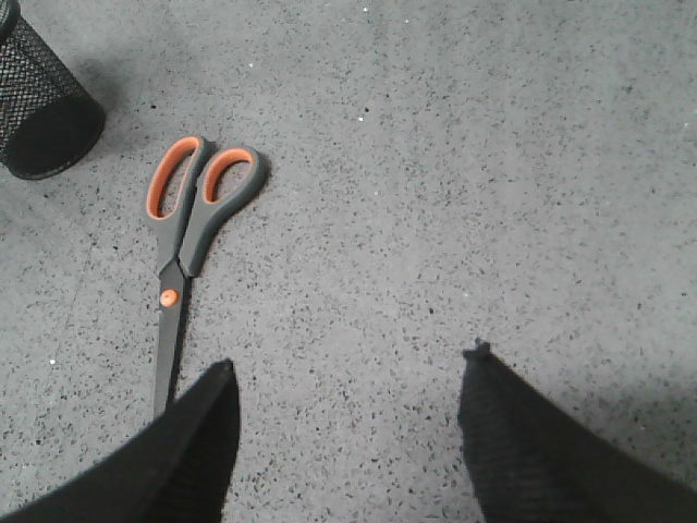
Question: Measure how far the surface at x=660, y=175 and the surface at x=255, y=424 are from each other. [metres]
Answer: 0.243 m

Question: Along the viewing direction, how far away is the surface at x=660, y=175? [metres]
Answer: 0.281 m

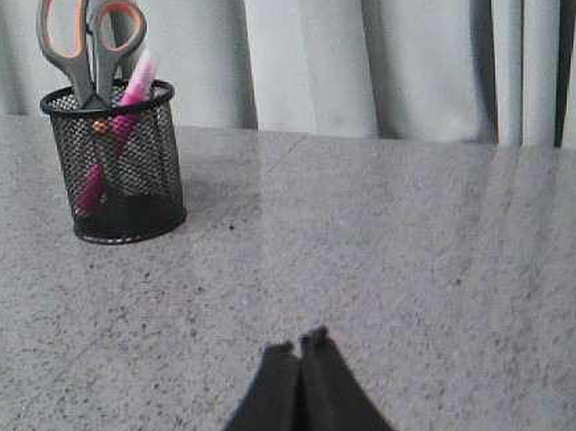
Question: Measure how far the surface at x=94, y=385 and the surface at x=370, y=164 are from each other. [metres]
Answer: 0.331 m

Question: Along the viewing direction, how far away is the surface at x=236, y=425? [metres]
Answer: 0.085 m

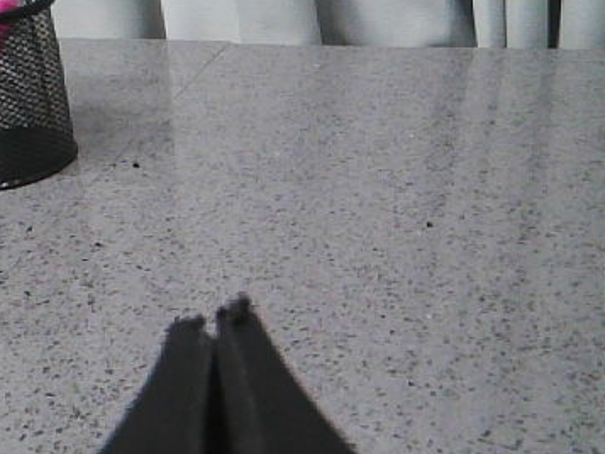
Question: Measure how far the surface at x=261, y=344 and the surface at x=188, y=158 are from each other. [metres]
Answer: 0.375 m

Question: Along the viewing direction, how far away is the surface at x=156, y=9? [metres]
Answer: 0.685 m

